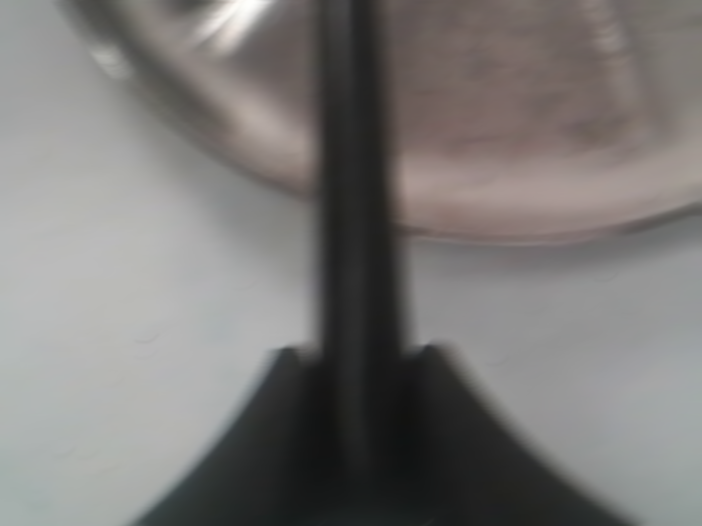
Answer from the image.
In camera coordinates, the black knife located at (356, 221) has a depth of one hundred twenty-five millimetres.
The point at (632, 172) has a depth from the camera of one hundred ninety millimetres.
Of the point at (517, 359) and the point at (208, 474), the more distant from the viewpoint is the point at (517, 359).
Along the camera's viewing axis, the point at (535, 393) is one hundred eighty-five millimetres out.
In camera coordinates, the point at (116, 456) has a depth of one hundred seventy-seven millimetres.
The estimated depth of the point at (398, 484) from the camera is one hundred eight millimetres.
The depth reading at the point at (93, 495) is one hundred seventy-five millimetres.
